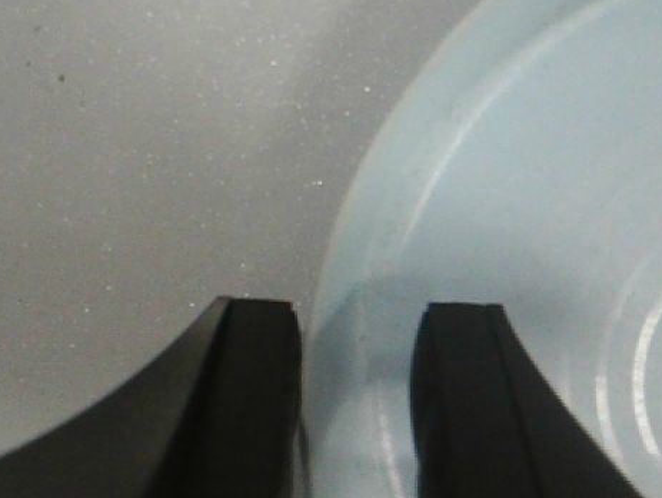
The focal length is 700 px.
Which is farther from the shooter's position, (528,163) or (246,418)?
(528,163)

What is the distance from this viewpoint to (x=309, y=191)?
13.1 cm

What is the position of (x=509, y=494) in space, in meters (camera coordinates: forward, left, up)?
(0.075, -0.019, -0.025)

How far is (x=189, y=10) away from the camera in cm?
12.6

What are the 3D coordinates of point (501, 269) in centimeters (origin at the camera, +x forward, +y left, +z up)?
(13.0, -3.2, -0.4)

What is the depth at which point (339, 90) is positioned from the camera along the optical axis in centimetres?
12.8

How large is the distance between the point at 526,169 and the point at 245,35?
0.057 metres

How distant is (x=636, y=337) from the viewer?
133mm

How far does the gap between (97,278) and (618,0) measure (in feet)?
0.355

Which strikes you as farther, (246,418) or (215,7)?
(215,7)

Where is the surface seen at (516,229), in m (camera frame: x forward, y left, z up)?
(0.129, -0.035, 0.004)

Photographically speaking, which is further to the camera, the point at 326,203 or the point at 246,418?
the point at 326,203

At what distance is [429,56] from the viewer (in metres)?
0.126

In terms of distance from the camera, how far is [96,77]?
0.128m

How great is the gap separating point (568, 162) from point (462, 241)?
2.4cm

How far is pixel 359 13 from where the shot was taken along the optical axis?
126 millimetres

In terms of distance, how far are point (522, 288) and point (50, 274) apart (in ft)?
0.287

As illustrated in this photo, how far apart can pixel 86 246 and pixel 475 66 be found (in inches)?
3.10

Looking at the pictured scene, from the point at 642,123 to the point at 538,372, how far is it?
0.188 ft

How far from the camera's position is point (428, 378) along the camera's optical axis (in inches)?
4.04

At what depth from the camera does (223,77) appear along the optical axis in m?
0.128
